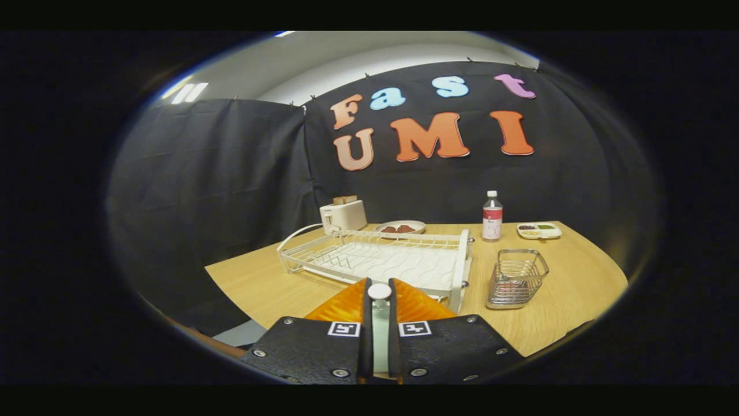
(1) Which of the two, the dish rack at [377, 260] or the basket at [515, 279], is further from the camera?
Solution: the dish rack
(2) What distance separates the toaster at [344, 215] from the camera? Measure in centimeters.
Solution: around 72.1 cm
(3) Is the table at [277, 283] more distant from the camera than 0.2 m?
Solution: yes
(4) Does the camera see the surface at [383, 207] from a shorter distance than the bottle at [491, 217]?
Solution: no
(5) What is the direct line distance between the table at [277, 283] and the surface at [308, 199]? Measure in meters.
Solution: around 0.801 m
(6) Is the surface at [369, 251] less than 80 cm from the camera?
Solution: yes
